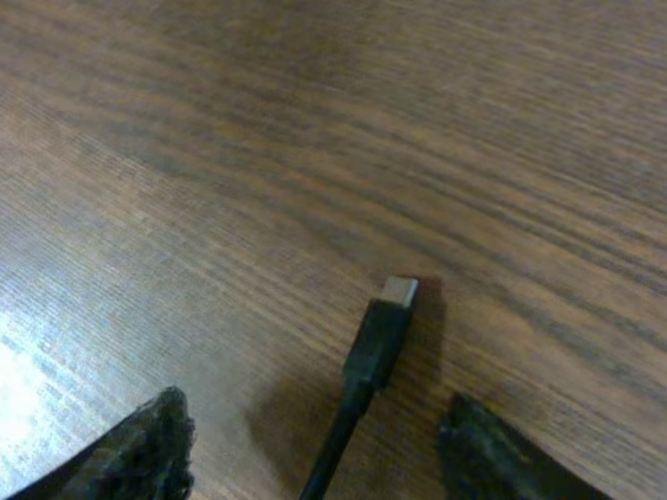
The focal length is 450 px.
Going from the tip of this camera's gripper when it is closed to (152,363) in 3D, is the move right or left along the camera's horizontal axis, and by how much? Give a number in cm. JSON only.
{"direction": "left", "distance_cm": 4.4}

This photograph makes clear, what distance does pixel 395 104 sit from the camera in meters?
0.12

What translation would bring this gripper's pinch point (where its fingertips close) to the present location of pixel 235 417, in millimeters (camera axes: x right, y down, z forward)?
(-21, 6, 15)

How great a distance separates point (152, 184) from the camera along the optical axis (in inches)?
5.02

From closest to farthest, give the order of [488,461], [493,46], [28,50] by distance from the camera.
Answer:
[488,461]
[493,46]
[28,50]

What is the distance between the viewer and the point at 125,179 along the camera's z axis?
129mm

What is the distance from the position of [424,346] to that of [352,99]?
68 millimetres

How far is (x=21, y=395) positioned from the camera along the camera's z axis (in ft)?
0.39

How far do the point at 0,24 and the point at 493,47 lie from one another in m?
0.16

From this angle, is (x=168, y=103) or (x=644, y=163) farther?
(x=168, y=103)

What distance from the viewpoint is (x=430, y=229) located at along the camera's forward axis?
11.1 centimetres

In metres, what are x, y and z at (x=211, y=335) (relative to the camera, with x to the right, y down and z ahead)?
(-0.031, 0.022, 0.115)

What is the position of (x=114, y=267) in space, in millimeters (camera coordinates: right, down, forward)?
(-61, 5, 124)

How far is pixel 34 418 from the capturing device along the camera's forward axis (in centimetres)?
11.8

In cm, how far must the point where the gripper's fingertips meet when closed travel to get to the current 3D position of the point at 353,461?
1.8

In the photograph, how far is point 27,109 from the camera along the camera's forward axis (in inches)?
5.56

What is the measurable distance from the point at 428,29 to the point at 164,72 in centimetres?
7.8

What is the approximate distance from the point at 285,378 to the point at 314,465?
2.2 cm

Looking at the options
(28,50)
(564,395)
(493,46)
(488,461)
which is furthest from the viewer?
(28,50)

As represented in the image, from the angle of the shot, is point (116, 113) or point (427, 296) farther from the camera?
point (116, 113)

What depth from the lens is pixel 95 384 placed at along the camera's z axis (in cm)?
11.7

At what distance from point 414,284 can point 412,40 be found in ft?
0.22

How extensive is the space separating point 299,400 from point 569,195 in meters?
0.08

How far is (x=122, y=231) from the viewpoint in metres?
0.13

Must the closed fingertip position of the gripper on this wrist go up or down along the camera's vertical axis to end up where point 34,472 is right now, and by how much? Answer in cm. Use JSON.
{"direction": "down", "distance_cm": 2.4}

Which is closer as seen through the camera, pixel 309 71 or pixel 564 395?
pixel 564 395

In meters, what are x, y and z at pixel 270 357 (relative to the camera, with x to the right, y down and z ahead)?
(-0.016, 0.027, 0.111)
